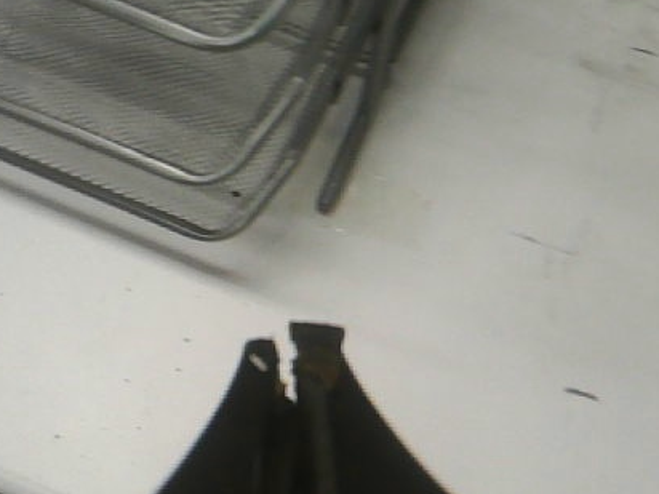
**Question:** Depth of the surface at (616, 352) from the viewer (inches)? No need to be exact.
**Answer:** Somewhere near 16 inches.

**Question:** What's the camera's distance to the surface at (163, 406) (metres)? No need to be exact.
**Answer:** Its depth is about 0.37 metres.

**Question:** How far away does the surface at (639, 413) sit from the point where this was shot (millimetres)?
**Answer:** The surface at (639, 413) sits about 390 millimetres away.

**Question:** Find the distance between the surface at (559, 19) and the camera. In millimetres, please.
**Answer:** Maybe 478 millimetres.

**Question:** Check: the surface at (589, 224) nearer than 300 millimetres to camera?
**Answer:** No

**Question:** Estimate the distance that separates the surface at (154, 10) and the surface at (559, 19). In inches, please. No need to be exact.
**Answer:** I'd say 12 inches.

